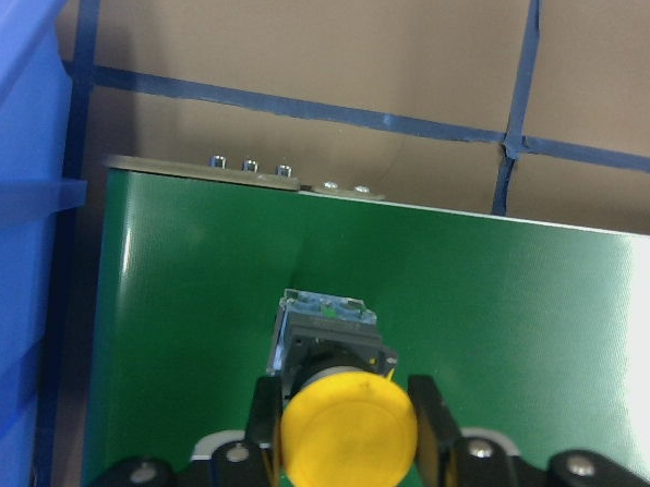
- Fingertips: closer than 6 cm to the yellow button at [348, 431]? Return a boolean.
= true
